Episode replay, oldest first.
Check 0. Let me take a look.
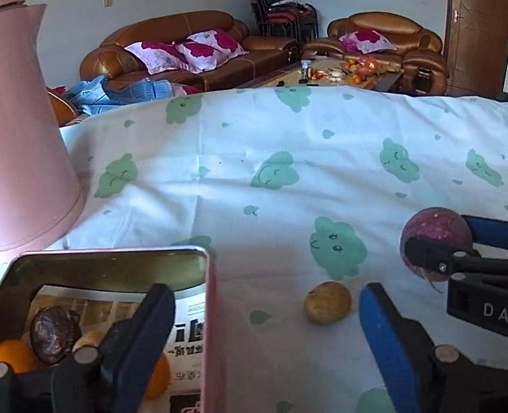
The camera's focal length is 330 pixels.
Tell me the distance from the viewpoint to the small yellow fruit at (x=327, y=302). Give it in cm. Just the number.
18.6

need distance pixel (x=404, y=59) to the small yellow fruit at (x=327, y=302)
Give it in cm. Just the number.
334.8

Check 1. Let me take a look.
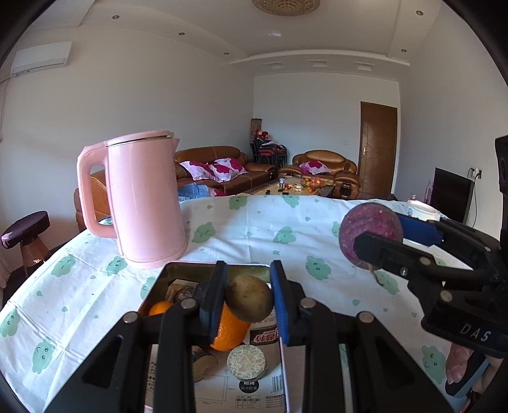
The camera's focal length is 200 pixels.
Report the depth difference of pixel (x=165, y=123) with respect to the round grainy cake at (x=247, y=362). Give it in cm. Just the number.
228.4

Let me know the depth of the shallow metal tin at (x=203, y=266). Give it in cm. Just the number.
25.8

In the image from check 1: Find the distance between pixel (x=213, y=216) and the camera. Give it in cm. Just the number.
44.2

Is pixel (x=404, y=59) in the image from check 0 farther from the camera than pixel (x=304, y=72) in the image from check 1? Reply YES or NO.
NO

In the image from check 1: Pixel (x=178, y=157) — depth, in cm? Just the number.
256.6

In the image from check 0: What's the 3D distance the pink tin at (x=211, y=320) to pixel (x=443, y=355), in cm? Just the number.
11.1

